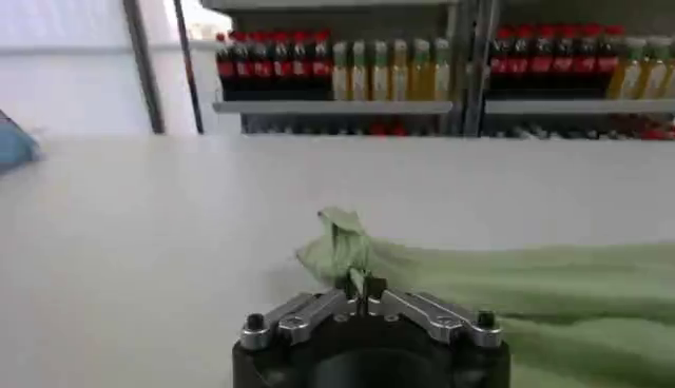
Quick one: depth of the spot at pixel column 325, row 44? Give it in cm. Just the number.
123.8
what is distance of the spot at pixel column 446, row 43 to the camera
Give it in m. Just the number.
1.209
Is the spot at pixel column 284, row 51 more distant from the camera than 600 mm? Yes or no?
Yes.
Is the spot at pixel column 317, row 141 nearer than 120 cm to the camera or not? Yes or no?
Yes.
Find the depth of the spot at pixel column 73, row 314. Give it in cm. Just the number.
25.0
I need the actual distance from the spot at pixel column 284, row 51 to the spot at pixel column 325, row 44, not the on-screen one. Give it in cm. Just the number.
14.9
